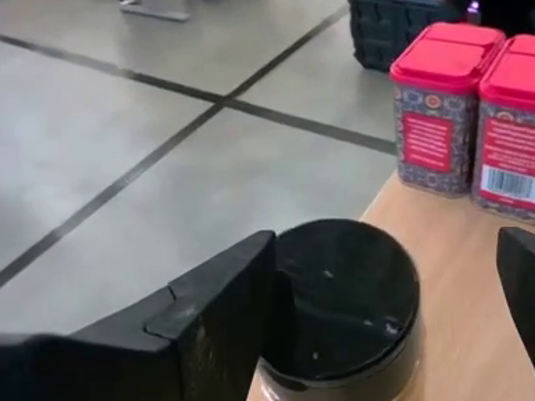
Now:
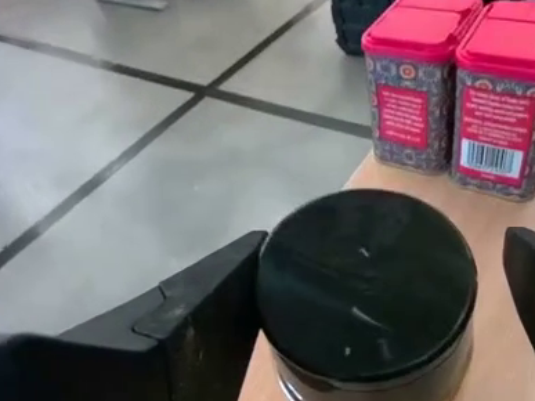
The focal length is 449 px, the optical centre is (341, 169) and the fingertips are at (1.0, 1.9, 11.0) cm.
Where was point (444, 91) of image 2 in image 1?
[467, 121]
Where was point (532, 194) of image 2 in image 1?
out of view
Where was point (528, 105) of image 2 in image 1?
out of view
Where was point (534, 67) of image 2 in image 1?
out of view
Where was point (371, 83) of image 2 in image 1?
[397, 110]
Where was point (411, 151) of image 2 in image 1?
[434, 174]
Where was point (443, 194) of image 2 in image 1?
[463, 216]
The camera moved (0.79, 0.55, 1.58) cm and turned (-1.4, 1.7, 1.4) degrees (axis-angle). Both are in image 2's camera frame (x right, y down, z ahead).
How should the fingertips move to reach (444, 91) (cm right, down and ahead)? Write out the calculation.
Same point in image 1: (467, 121)
Lens distortion: small
With the camera's turn undone = (467, 121) rotated by (1.4, -1.7, -1.4) degrees = (452, 107)
Disparity in y = 107 - 91 = 16 px
Pixels from centre = 107 - 169 = -62 px
Depth = (focal length × move down - pixels from centre × move ahead) / disparity = (449 × 0.55 - (-62) × 1.58) / 16 = (246.95 - (-97.96)) / 16 = 344.91 / 16 = 21.6 cm
Right of the camera = (x - centre x) × depth / focal length = (444 - 341) × 21.6 / 449 = 5.0 cm
Down from the camera = (y - centre y) × depth / focal length = (91 - 169) × 21.6 / 449 = -3.8 cm
From the fingertips = (right, down, depth) - fingertips = (5.0, -3.8, 21.6) - (1.0, 1.9, 11.0) = (4.0, -5.7, 10.6) cm
Is that point where the fingertips would close? no
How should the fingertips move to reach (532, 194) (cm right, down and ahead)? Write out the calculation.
Same point in image 1: out of view, so can't triangulate
Estimated depth ≈ 23.6 cm
Right of the camera = (x - centre x) × depth / focal length = (532 - 341) × 23.6 / 449 = 10.0 cm
Down from the camera = (y - centre y) × depth / focal length = (194 - 169) × 23.6 / 449 = 1.3 cm
From the fingertips = (right, down, depth) - fingertips = (10.0, 1.3, 23.6) - (1.0, 1.9, 11.0) = (9.0, -0.6, 12.6) cm
Is that point where the fingertips would close? no
